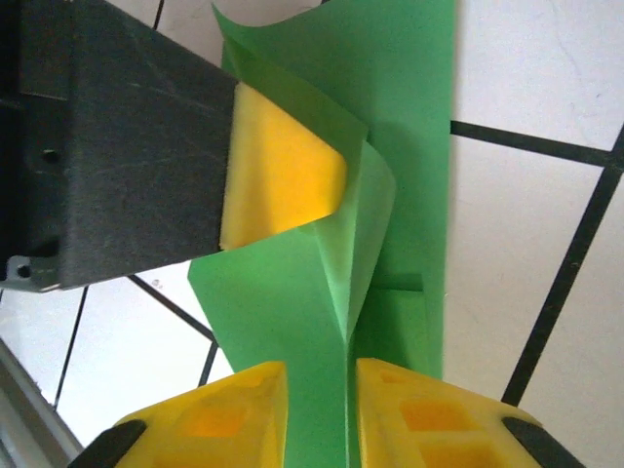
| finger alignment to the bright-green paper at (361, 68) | Right: 1 centimeter and up: 7 centimeters |
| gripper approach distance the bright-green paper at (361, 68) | 7 centimeters |
